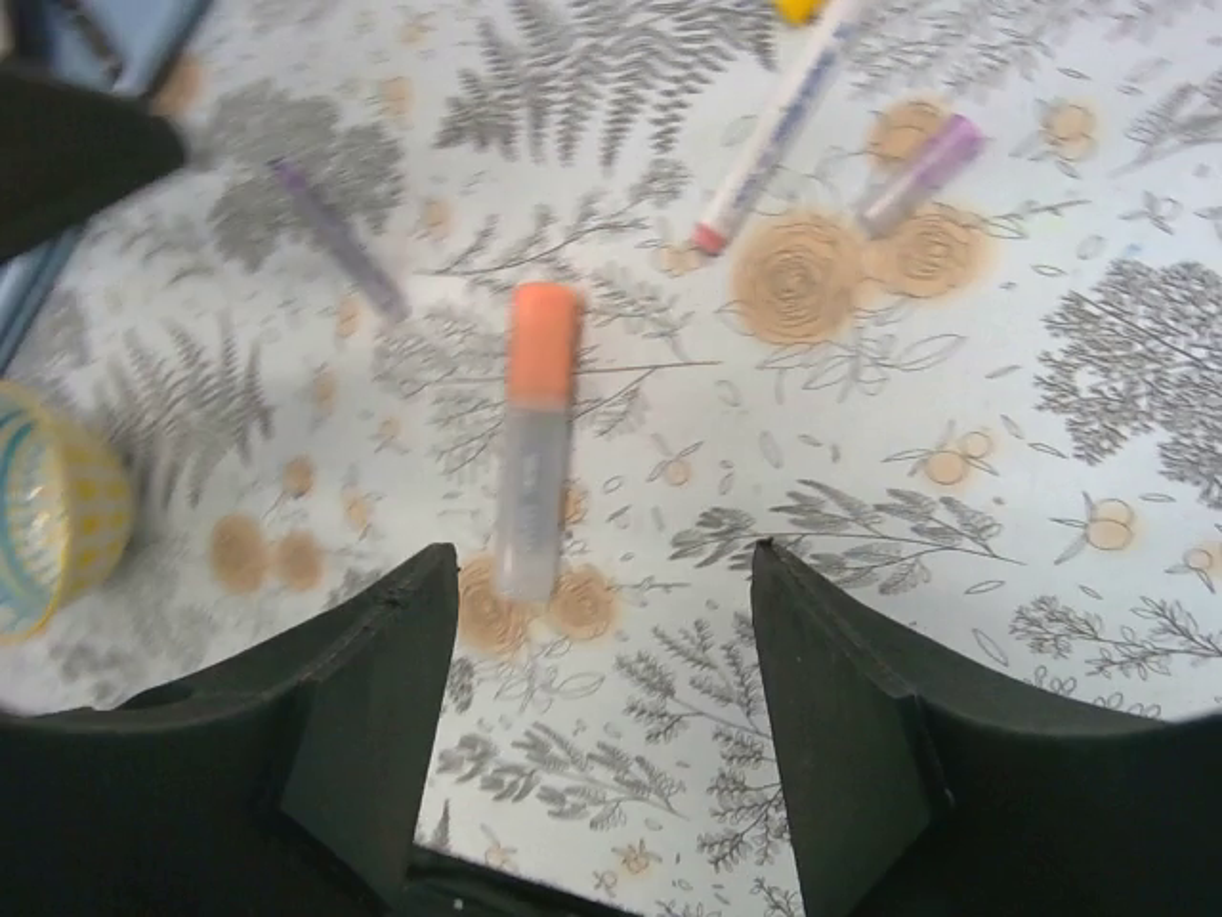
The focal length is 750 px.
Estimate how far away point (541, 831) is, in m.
0.297
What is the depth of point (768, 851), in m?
0.260
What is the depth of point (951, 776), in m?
0.063
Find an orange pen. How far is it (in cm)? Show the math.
Position in the image: (545, 325)
Opposite edges: (522, 598), (548, 284)
Size in the image = sqrt((548 - 522)^2 + (598 - 284)^2) = 315 px
Actual size: about 11.4 cm
Depth = focal length * actual size / size in the image = 750 * 11.4 / 315 = 27.1 cm
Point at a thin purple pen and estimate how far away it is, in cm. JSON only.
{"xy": [312, 209], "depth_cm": 33.5}
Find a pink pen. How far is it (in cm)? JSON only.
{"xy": [951, 148], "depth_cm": 22.8}
